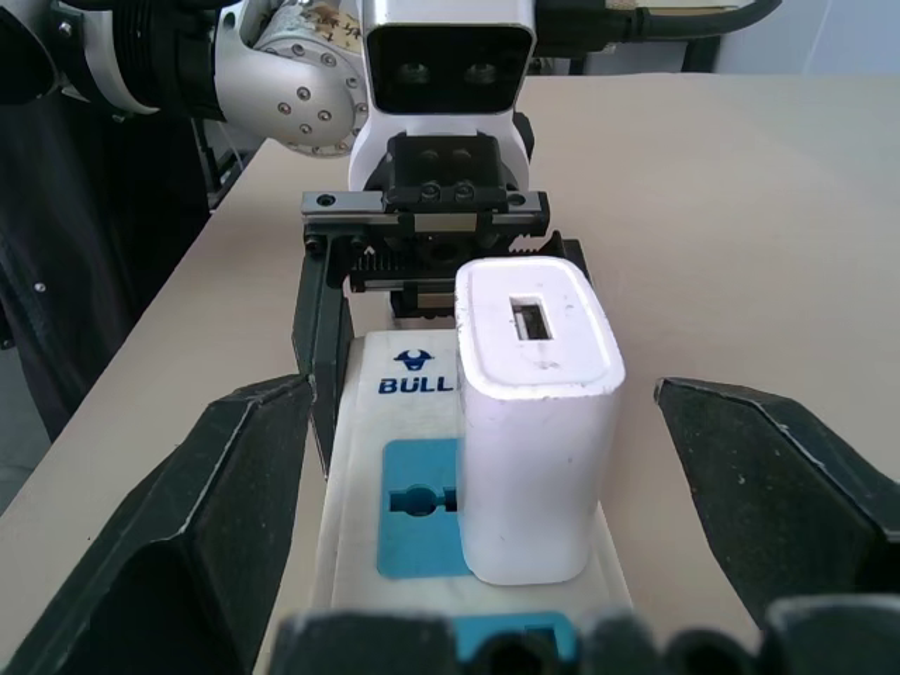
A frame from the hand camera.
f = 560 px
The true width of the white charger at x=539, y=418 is 2.2 cm.
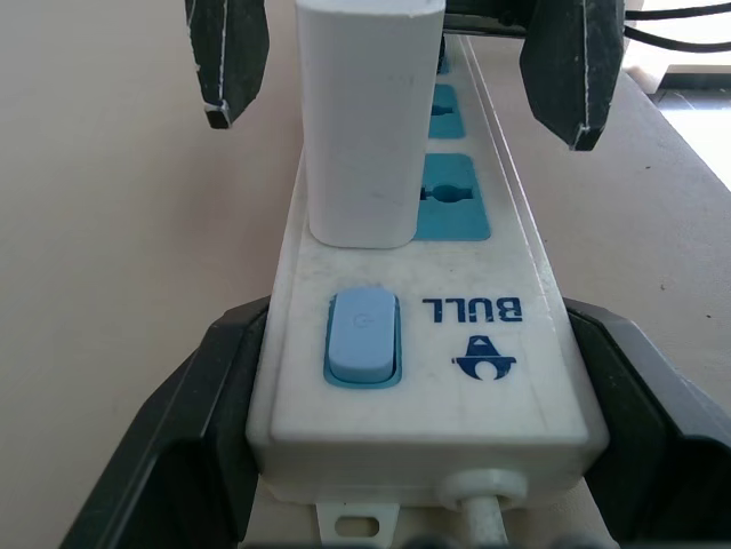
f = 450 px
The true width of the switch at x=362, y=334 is 1.2 cm.
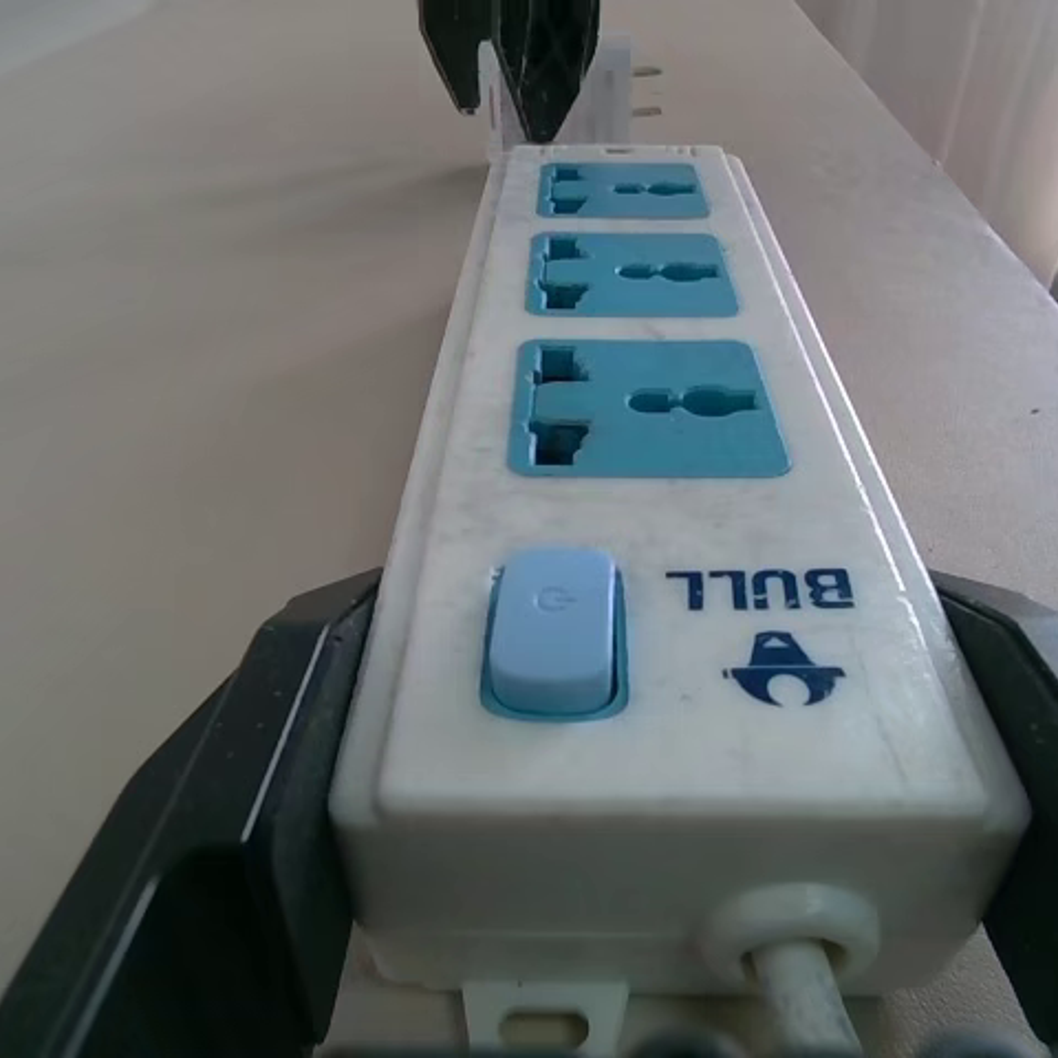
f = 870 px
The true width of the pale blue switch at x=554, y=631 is 1.2 cm.
